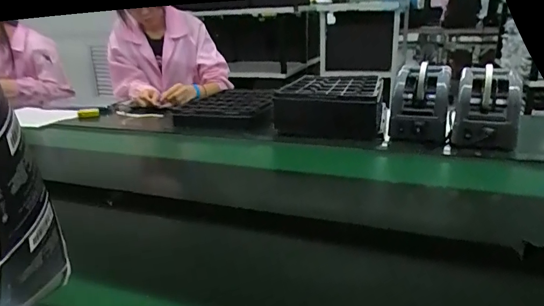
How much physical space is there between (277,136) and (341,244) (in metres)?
0.46

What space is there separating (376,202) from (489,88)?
1.055 ft

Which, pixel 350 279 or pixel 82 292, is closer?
pixel 82 292

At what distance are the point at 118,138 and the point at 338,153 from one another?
0.59 meters

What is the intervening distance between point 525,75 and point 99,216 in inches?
102.22

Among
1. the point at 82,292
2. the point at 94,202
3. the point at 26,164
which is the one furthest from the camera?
the point at 94,202

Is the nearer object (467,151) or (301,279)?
(301,279)

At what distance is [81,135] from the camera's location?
1109mm

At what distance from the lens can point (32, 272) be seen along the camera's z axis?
0.31 metres

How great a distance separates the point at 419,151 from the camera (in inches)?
34.00

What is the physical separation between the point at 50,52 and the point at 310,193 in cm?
141.2

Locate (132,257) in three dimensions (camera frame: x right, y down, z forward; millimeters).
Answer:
(-278, 209, 821)

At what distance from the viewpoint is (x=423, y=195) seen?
76.7 centimetres

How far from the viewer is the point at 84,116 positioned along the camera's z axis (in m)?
1.26

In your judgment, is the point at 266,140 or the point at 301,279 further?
the point at 266,140

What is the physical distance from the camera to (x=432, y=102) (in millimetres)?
914

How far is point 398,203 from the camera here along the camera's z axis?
761mm

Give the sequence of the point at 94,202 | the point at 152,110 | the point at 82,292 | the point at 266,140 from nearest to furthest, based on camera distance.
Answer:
the point at 82,292, the point at 94,202, the point at 266,140, the point at 152,110

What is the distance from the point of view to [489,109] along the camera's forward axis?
83.4 centimetres

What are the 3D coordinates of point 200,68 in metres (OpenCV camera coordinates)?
(-0.294, -0.345, 1.687)

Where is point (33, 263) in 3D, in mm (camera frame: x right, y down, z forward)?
(-174, 81, 300)

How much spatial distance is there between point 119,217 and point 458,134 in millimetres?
657

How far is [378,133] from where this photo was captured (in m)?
0.90
